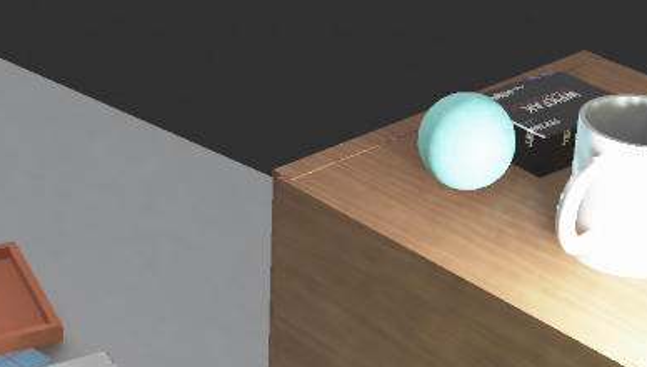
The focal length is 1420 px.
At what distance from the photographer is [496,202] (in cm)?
82.0

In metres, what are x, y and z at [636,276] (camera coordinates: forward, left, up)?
(0.751, -0.166, -0.049)

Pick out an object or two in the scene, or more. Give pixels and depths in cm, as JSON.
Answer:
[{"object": "mug", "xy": [632, 186], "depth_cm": 72.7}]

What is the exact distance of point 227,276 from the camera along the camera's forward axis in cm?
132.5

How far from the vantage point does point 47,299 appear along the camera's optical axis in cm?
124.8

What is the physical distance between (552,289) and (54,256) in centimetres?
71.2

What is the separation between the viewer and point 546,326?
71.0cm

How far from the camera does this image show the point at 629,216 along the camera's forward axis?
735mm

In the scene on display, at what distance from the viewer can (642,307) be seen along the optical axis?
2.380 feet

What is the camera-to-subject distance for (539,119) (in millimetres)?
858

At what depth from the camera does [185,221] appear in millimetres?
1413

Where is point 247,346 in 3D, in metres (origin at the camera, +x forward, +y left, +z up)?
(1.225, 0.065, -0.139)

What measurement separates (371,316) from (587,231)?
13.9cm
